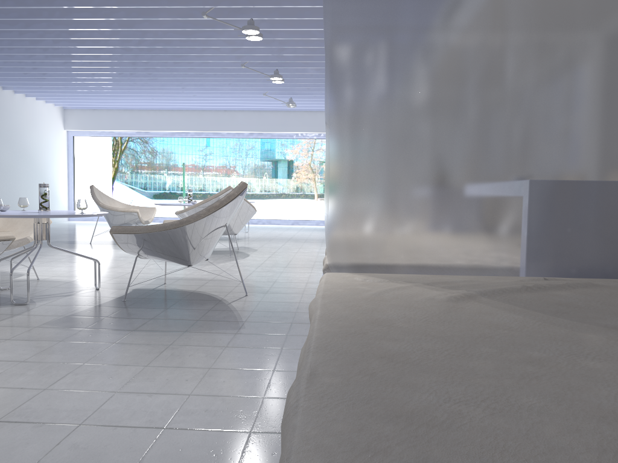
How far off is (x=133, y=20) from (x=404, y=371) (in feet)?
19.6

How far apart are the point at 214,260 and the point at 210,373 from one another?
3.41 meters

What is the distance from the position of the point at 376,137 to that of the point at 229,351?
42.9 inches

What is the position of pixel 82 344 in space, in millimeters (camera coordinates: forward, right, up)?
(2363, -998, -500)

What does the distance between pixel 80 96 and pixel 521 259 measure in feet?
32.9

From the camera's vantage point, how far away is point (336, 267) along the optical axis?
79.7 inches

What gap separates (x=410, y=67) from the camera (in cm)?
202

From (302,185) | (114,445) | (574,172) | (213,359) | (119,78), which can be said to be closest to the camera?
(114,445)

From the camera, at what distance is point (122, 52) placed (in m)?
6.93

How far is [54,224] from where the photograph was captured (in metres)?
10.6

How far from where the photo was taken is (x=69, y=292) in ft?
11.7

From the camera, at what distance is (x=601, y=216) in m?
2.00

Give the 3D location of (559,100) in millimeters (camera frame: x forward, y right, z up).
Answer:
(1974, 923, 484)

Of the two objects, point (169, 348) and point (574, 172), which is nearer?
point (574, 172)

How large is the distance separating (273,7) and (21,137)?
6.97 meters

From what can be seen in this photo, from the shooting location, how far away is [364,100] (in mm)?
2037

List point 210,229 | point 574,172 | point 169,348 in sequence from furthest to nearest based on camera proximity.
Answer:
point 210,229 → point 169,348 → point 574,172

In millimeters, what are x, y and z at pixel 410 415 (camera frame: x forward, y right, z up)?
(674, 128, -232)

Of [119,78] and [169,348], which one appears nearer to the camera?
[169,348]

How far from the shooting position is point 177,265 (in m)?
4.97

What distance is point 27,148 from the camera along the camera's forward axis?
10.3 metres

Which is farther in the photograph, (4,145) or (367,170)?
(4,145)

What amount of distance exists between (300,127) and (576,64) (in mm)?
9650
